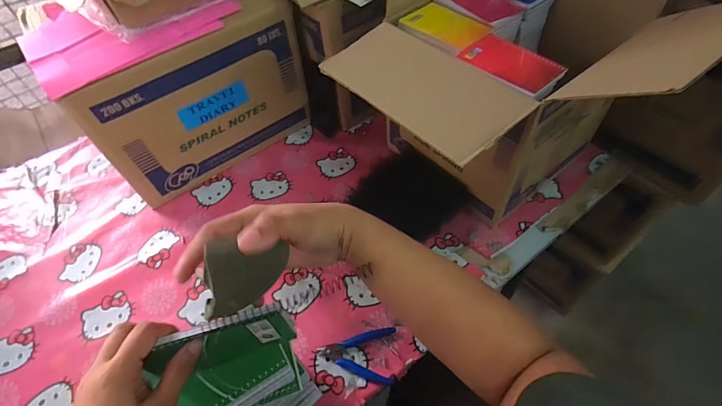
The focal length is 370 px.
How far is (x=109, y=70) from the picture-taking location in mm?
572

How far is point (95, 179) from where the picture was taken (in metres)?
0.840

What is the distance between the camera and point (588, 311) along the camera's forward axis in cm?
132.0

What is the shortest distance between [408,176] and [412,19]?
26.7 cm

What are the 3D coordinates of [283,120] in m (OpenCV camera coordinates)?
(-0.178, -0.190, 0.851)

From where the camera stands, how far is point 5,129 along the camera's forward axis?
4.680 ft

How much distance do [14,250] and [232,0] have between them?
658 mm

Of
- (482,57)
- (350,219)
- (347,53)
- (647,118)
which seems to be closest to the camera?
(350,219)

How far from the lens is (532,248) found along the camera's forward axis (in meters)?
0.651

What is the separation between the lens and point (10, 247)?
2.464 feet

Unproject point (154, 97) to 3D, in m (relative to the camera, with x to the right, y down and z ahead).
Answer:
(-0.351, -0.179, 0.630)

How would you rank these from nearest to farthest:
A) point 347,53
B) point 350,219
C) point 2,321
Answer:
point 350,219
point 347,53
point 2,321

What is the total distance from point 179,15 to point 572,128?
0.664 meters

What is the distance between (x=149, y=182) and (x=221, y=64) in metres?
0.273

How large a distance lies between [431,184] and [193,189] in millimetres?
504

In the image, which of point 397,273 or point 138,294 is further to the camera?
point 138,294

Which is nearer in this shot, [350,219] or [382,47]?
[350,219]

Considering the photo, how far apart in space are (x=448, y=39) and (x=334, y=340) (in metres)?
0.500

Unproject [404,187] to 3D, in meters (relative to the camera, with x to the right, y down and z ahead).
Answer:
(0.082, -0.029, 0.702)

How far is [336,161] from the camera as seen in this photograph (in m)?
0.822

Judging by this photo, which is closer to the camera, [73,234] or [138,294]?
[138,294]

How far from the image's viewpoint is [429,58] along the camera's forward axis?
0.556 meters

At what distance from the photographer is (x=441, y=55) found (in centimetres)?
55.2
